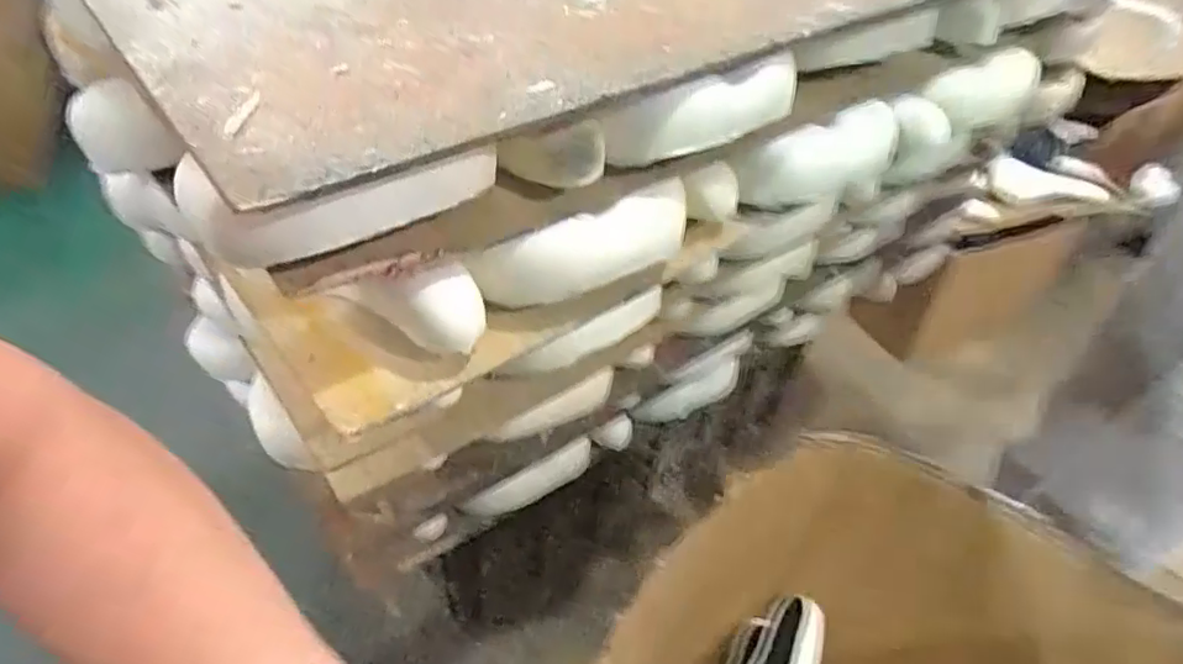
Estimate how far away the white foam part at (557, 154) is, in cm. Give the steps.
Edges: (499, 167), (604, 140)
Actual size ≈ 7.5 cm
Size in the image = √((604 − 499)² + (167 − 140)²) = 108 px
Focal length ≈ 720 px
Depth = focal length × actual size / size in the image = 720 × 7.5 / 108 = 50.0 cm
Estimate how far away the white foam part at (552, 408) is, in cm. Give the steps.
Edges: (491, 439), (613, 371)
Actual size ≈ 14.5 cm
Size in the image = √((613 − 491)² + (439 − 371)²) = 140 px
Depth = focal length × actual size / size in the image = 720 × 14.5 / 140 = 74.6 cm
